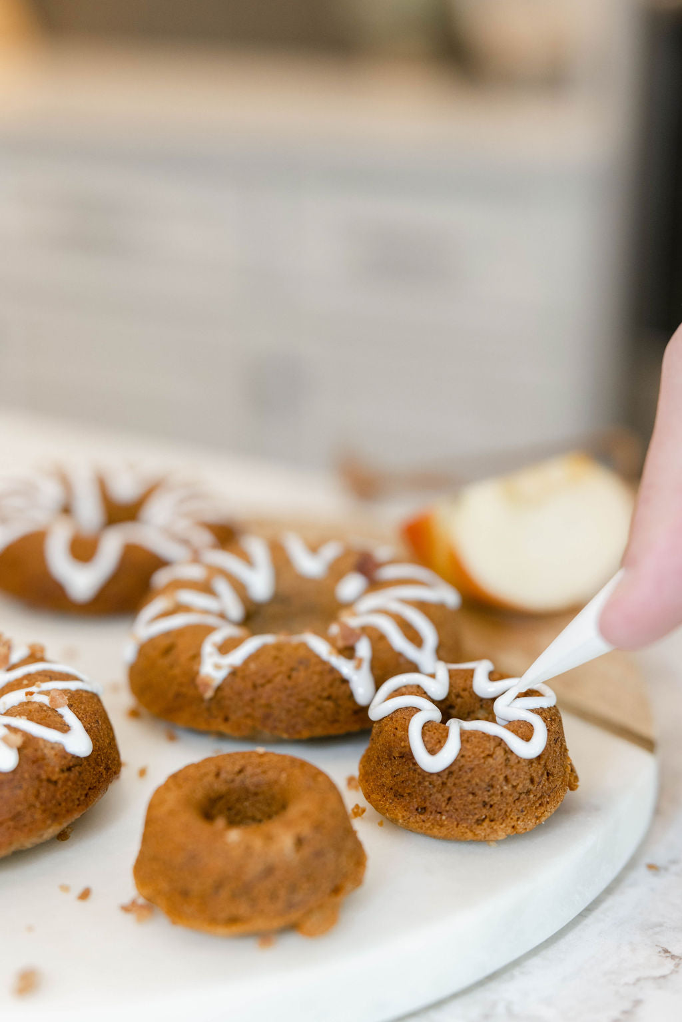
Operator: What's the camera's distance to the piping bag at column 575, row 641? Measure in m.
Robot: 0.348 m.
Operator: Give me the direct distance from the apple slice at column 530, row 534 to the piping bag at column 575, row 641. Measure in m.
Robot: 0.153 m.
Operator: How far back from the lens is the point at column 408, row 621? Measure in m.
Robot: 0.416 m.
